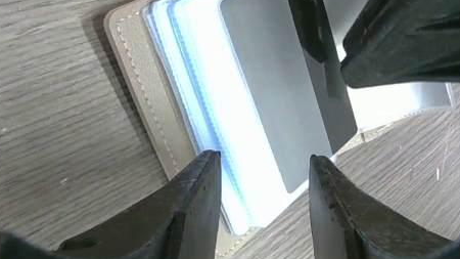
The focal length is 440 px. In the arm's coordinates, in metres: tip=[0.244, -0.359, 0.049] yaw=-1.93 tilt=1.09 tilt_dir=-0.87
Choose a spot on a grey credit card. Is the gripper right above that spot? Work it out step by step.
Grey credit card: at (272, 93)
Spot straight below the gripper: (227, 159)
Error right in the image ≈ 0.020 m
Error up in the image ≈ 0.026 m
Image right, in the arm's axes = (cos(yaw), sin(yaw)) = (cos(-1.93), sin(-1.93)) = (-0.352, -0.936)
Image up, in the arm's axes = (-sin(yaw), cos(yaw)) = (0.936, -0.352)
Move = error right × image right + error up × image up = 0.020 × (-0.352, -0.936) + 0.026 × (0.936, -0.352) = (0.017, -0.028) m
Goal = tip + move = (0.244, -0.359) + (0.017, -0.028) = (0.261, -0.387) m
Length of the move = √(0.017² + (-0.028)²) = 0.033 m
Lined up (within 0.02 m)? 0.033 ≥ 0.02, so no
